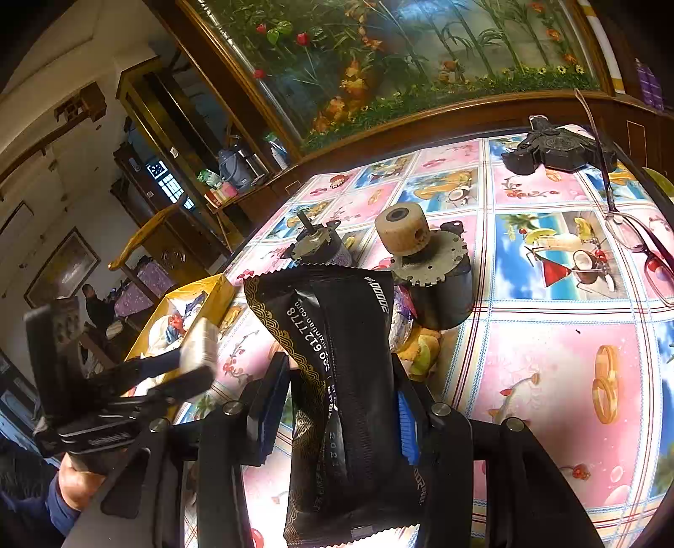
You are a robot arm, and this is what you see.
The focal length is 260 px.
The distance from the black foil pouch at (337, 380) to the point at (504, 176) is 14.4 inches.
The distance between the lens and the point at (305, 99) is 46.7 inches.
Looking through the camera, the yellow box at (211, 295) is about 15.4 inches away.
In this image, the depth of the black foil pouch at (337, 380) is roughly 3.5 inches.
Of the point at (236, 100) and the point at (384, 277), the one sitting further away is the point at (236, 100).
